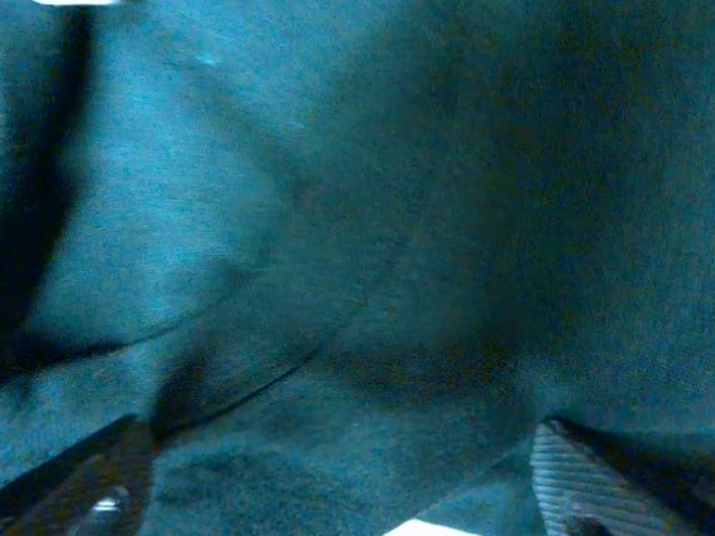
- Taking depth into account, what's the distance between point (243, 230) and point (380, 234)? Round it.
- 3 centimeters
- How far apart, point to point, are point (298, 279) and point (344, 506)? Round it.
- 5 centimeters
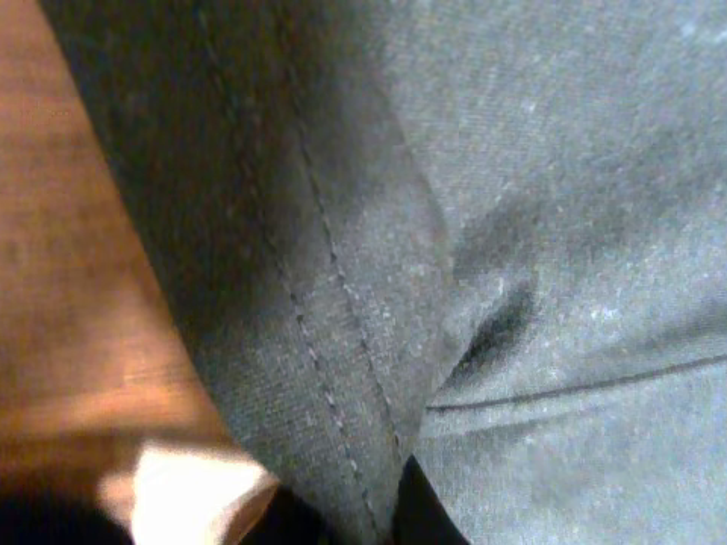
- Taking depth into account, what's the distance between point (470, 371) and point (256, 351)? Round it.
- 4 centimeters
- How far apart, point to point, are point (364, 106) and point (112, 252)? Round it.
- 4 centimeters
